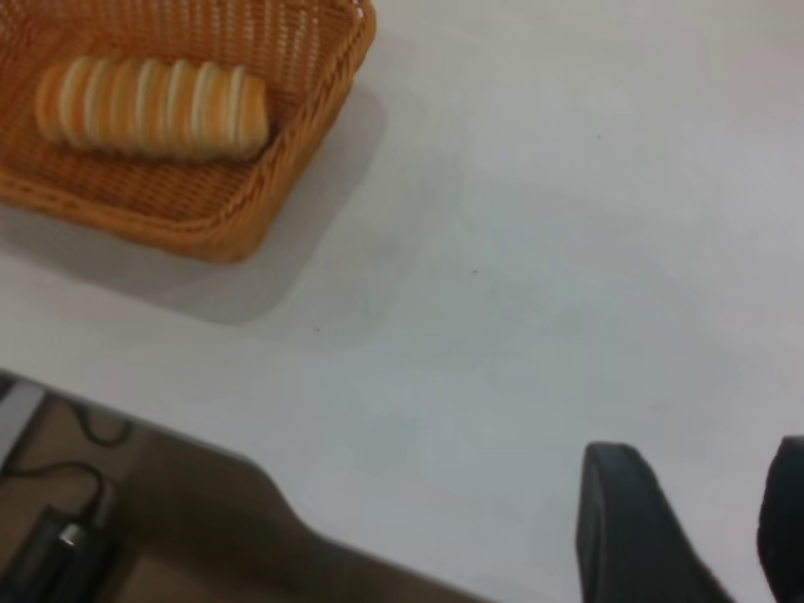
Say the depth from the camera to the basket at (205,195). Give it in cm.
approx. 46.9cm
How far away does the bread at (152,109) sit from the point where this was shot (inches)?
approx. 17.3in
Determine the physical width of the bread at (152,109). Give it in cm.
approx. 5.7cm
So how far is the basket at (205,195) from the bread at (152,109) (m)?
approx. 0.058m
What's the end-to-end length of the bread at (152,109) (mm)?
approx. 136mm
